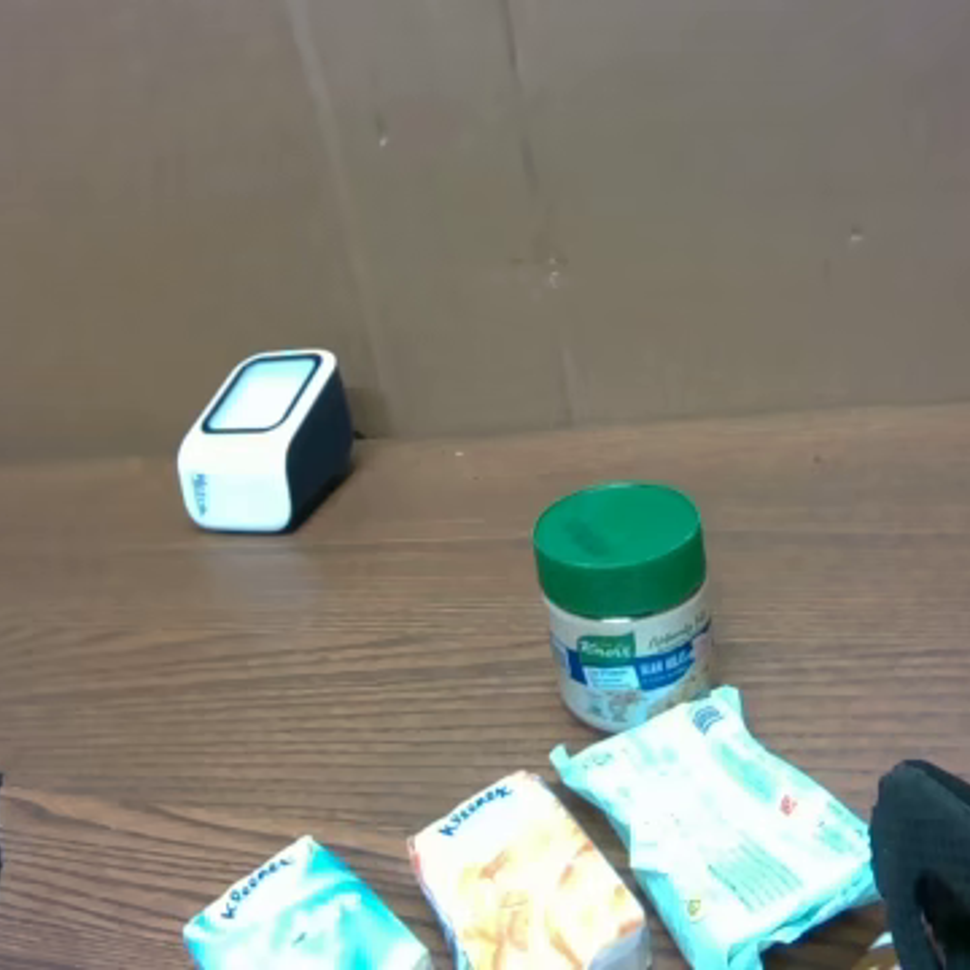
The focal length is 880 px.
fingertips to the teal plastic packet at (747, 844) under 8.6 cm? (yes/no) No.
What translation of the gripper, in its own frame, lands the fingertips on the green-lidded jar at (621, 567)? Right 5.8 cm, down 8.7 cm, forward 20.2 cm.
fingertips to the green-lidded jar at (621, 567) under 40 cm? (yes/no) Yes.
